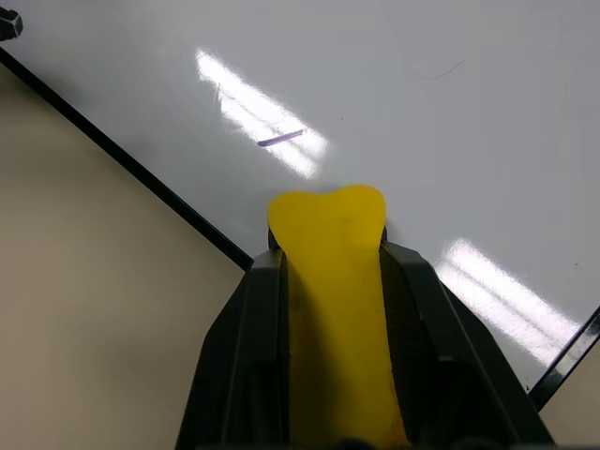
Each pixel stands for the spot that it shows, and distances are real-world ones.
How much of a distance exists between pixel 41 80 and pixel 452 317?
0.154 m

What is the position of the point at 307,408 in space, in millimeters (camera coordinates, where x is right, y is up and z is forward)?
(3, -42, 83)

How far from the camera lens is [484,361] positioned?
6.2 centimetres

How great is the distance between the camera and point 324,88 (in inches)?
4.82

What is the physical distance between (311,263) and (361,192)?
0.025 meters

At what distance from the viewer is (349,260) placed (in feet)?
0.307

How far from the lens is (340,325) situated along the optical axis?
0.288 ft

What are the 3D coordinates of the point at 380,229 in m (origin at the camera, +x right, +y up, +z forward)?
(0.022, -0.001, 0.097)

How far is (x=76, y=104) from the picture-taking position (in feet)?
0.426

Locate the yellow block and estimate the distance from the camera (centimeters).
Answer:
(330, 281), 9.2 centimeters

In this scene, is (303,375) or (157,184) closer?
(303,375)

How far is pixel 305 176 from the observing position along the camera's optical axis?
0.119m

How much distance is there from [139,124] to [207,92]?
0.026 m

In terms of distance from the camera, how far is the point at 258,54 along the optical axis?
12.7cm

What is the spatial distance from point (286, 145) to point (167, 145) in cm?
4.0

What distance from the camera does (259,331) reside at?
65 millimetres

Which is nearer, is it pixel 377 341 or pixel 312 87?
pixel 377 341

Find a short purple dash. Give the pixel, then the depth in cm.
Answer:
(281,139), 12.1 cm
